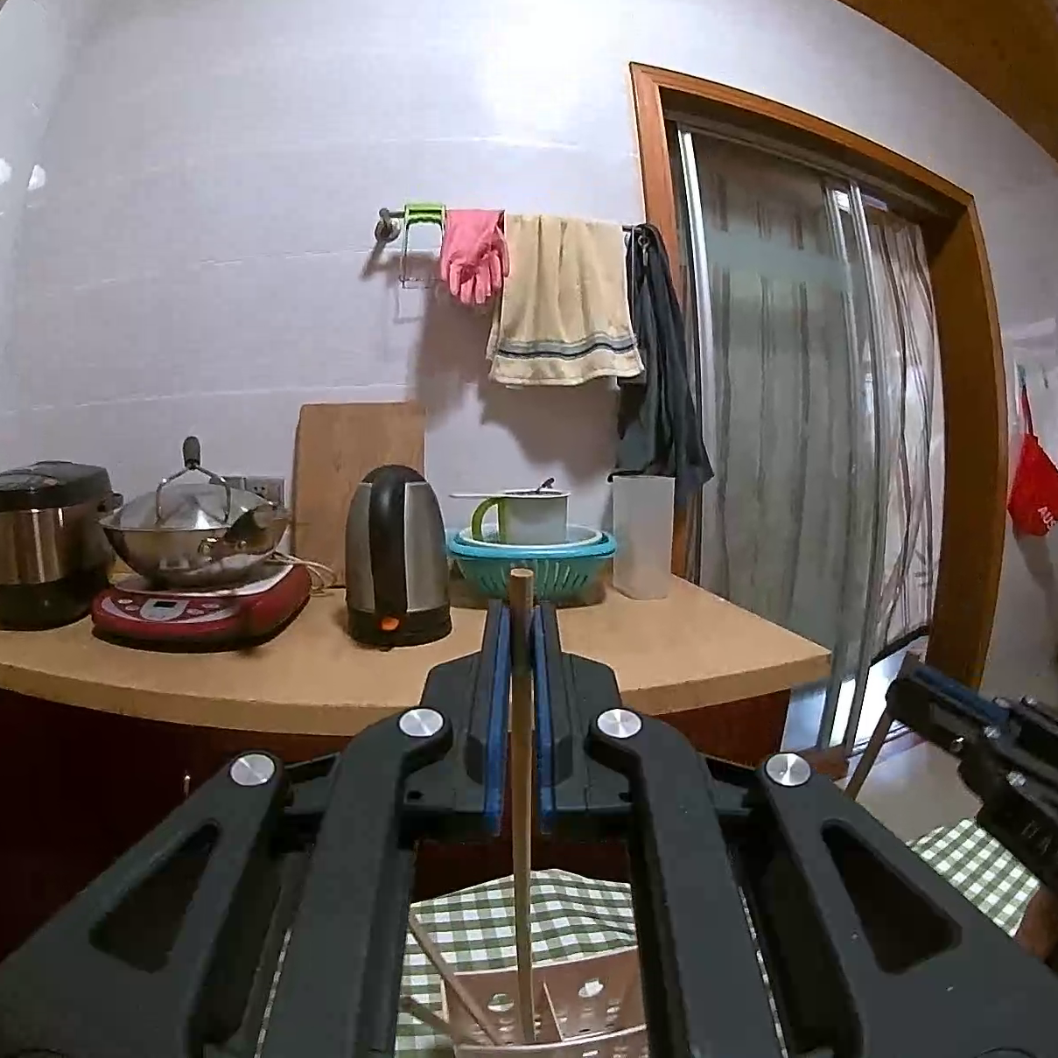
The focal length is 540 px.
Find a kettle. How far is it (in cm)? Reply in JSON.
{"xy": [395, 554], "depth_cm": 66.3}
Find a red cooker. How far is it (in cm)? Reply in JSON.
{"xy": [205, 618], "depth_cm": 59.4}
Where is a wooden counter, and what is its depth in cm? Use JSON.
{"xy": [347, 674], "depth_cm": 57.8}
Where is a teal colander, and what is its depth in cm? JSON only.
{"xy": [531, 554], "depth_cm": 81.4}
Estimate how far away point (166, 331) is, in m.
0.96
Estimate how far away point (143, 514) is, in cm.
60.9
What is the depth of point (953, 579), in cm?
161.3
